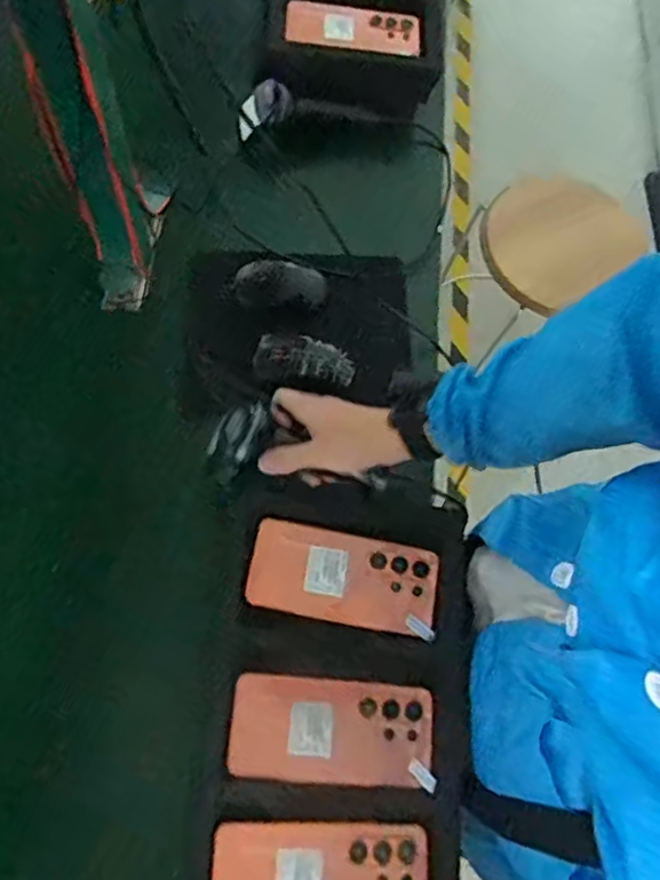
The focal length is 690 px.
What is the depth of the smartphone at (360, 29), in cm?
89.6
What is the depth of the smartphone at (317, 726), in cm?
59.2
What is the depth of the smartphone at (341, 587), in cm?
63.8
